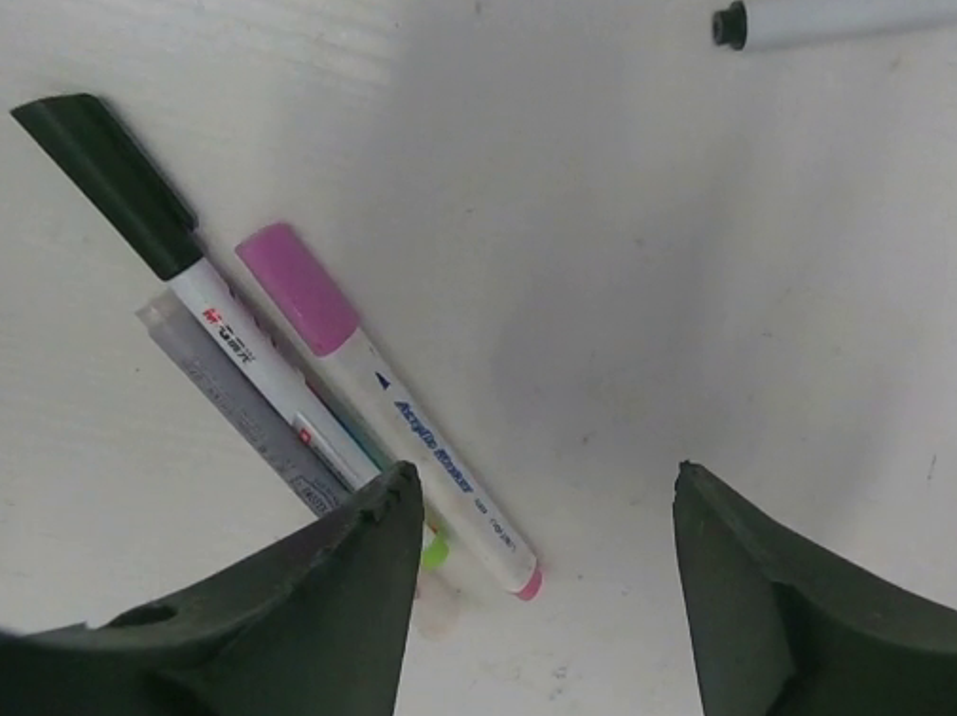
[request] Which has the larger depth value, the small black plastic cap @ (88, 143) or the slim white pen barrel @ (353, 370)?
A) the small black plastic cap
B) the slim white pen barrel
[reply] B
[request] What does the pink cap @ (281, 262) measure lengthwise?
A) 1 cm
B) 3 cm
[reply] B
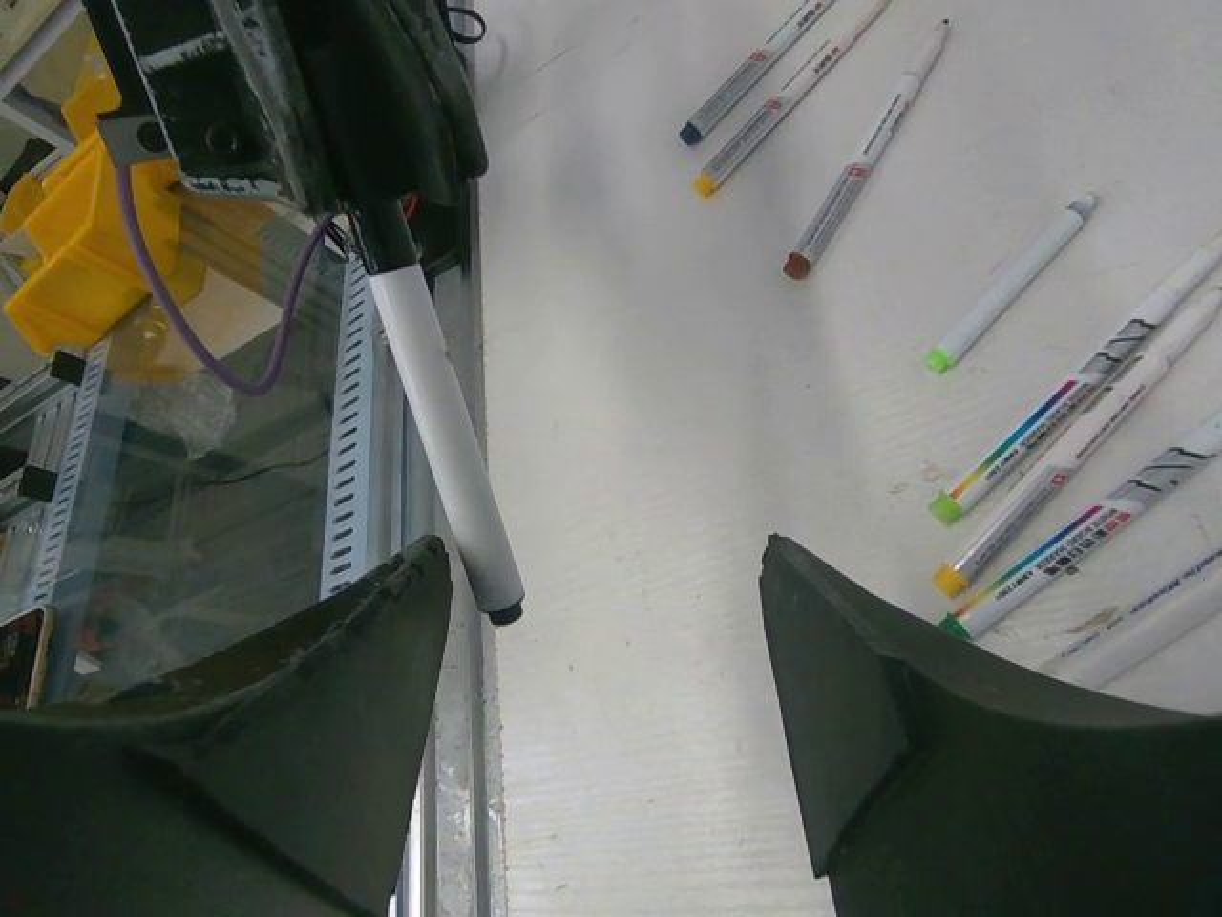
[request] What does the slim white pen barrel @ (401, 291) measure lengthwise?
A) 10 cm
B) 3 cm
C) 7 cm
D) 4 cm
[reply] C
